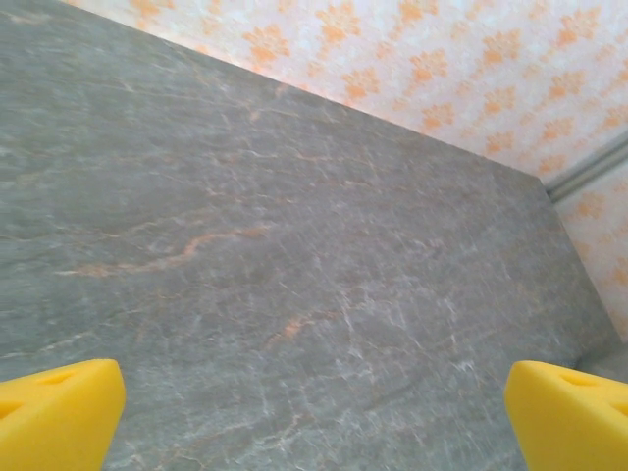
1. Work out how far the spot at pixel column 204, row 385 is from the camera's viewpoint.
28.5 centimeters
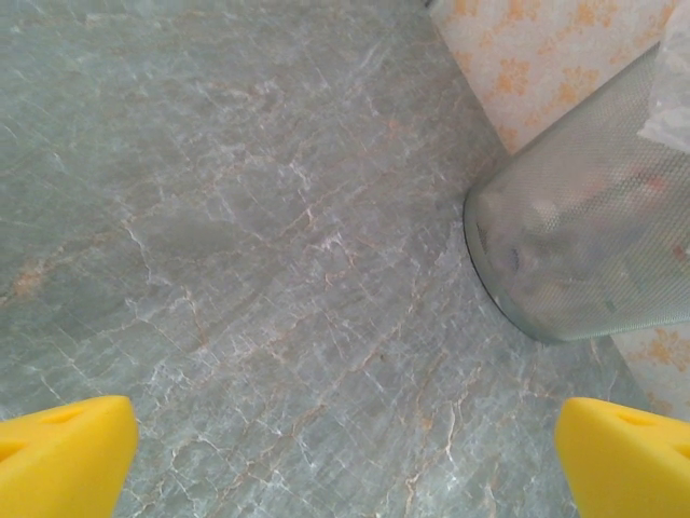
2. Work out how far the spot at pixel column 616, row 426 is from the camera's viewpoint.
7.5 centimeters
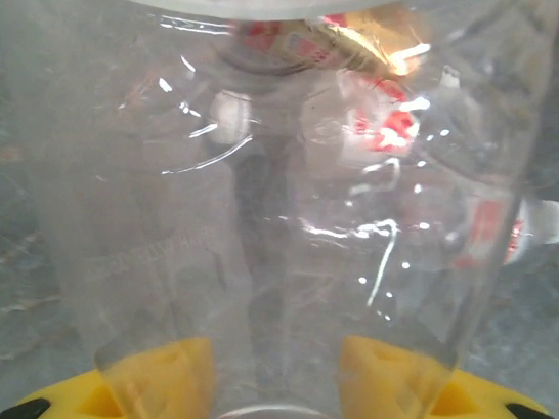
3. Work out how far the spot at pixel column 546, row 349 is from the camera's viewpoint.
30.0 centimeters
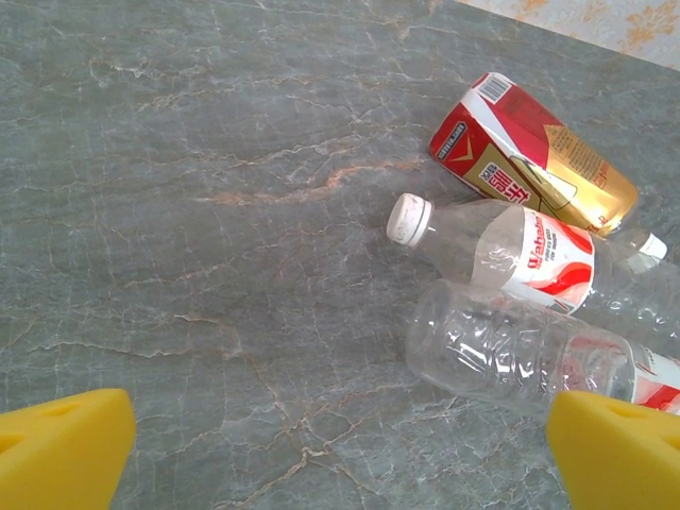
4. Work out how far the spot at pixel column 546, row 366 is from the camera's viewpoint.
21.4 centimeters
